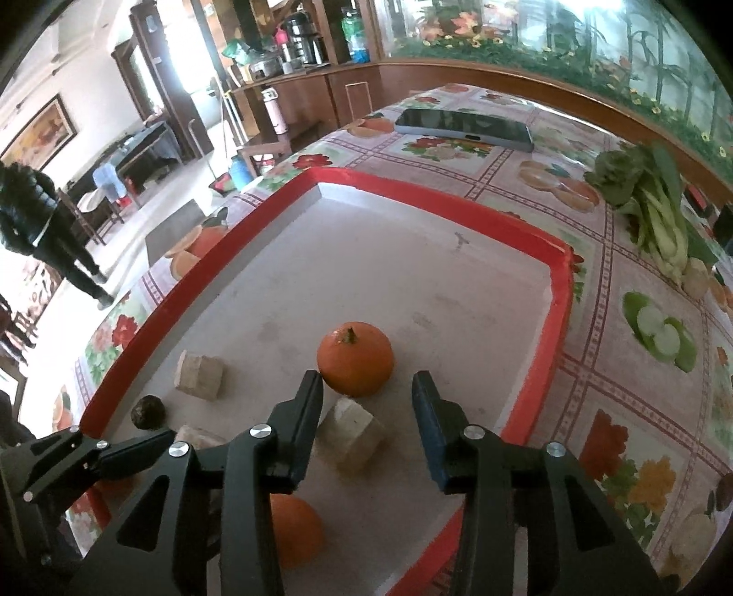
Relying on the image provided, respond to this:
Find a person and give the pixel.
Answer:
(41, 219)

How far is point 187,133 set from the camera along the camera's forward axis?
235.5 cm

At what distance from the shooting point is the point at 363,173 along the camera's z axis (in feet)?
0.610

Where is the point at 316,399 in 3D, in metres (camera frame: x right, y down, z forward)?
(-0.018, 0.035, 0.101)

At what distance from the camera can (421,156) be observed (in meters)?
0.249

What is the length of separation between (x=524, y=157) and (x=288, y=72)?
1.410m

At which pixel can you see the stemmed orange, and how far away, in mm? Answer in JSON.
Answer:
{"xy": [355, 364], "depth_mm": 112}

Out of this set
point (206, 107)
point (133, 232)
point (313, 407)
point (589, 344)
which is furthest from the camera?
point (206, 107)

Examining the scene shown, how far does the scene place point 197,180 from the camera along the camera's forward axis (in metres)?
2.199

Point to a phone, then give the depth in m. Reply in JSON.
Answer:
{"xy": [462, 126], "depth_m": 0.264}

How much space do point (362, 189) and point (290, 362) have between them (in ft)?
0.434

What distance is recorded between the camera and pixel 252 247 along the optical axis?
0.194 m

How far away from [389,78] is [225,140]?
1.412 metres

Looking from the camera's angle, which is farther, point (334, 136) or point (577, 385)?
point (334, 136)

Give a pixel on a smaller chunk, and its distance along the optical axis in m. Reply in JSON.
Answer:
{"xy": [352, 433], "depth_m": 0.101}

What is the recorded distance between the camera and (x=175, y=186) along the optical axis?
2.320 m

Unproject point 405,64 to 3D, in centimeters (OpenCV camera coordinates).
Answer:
(17.3, -101.3, 85.4)

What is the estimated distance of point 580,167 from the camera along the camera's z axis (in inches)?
8.42

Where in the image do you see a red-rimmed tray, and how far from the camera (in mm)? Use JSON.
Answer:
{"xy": [556, 311], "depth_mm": 114}

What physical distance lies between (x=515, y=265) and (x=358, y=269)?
0.096m

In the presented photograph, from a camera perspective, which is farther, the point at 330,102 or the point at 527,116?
the point at 330,102

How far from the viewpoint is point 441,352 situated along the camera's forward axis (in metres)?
0.134
